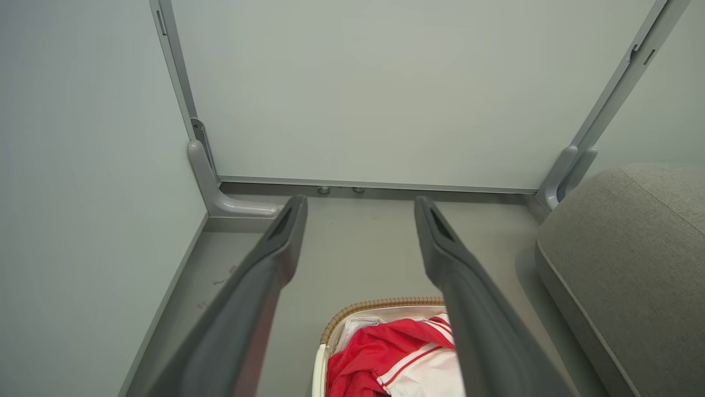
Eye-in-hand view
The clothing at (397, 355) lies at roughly thirty-eight centimetres from the camera.
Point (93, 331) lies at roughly twenty-nine centimetres from the camera.
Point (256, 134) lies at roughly sixty-three centimetres from the camera.
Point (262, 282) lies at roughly seven centimetres from the camera.
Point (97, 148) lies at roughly twenty-nine centimetres from the camera.
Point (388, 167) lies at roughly seventy-two centimetres from the camera.
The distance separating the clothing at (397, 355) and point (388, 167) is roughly forty-five centimetres.
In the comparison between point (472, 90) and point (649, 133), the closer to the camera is point (472, 90).
